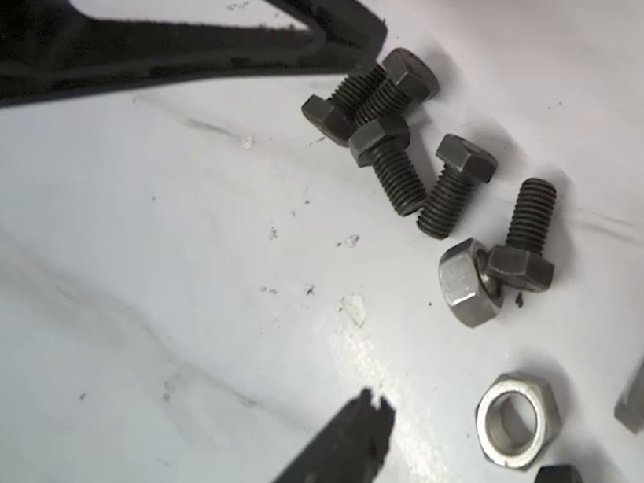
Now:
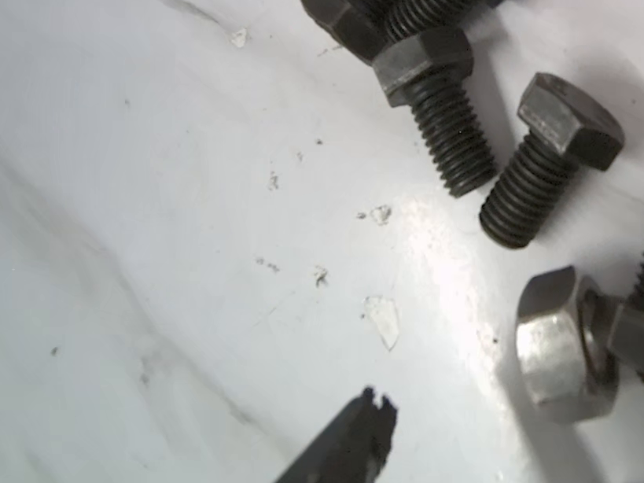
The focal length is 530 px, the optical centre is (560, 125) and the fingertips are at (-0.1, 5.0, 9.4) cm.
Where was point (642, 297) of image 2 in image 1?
[509, 242]
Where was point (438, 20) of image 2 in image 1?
[387, 112]
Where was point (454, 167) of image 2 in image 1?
[400, 195]
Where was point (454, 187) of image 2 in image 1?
[400, 207]
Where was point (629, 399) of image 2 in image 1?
[510, 315]
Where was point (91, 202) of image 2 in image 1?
[119, 275]
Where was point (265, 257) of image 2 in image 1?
[267, 286]
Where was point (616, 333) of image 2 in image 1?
[492, 257]
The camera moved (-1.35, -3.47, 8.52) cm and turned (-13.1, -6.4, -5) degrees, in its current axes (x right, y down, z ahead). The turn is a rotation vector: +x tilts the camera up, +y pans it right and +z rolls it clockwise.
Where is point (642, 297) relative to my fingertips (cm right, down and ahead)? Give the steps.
Match in image 1: (509, 242)
Lens distortion: small
Without the rotation = (509, 242) rotated by (13.1, 6.4, 5) degrees = (565, 117)
Shift in y = 117 − 297 = -180 px
Pixels from centre = 117 − 125 = -8 px
Depth = (focal length × move down − pixels from centre × move ahead) / shift = (530 × (-3.47) − (-8) × 8.52) / (-180) = (-1839.1 − (-68.16)) / (-180) = -1770.94 / (-180) = 9.8 cm
Right of the camera ≈ 1.5 cm
Down from the camera ≈ 3.0 cm
From the fingertips = (right, down, depth) − fingertips = (1.5, 3.0, 9.8) − (-0.1, 5.0, 9.4) = (1.6, -2.0, 0.4) cm
Between the fingers? maybe
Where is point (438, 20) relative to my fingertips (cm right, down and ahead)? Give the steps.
Match in image 1: (387, 112)
Lens distortion: small
Without the rotation = (387, 112) rotated by (13.1, 6.4, 5) degrees = (453, -23)
Shift in y = -23 − 20 = -43 px
Pixels from centre = -23 − 125 = -148 px
Depth = (focal length × move down − pixels from centre × move ahead) / shift = (530 × (-3.47) − (-148) × 8.52) / (-43) = (-1839.1 − (-1260.96)) / (-43) = -578.14 / (-43) = 13.4 cm
Right of the camera ≈ -3.1 cm
Down from the camera ≈ -2.5 cm
From the fingertips = (right, down, depth) − fingertips = (-3.1, -2.5, 13.4) − (-0.1, 5.0, 9.4) = (-3.0, -7.5, 4.0) cm
Between the fingers? no
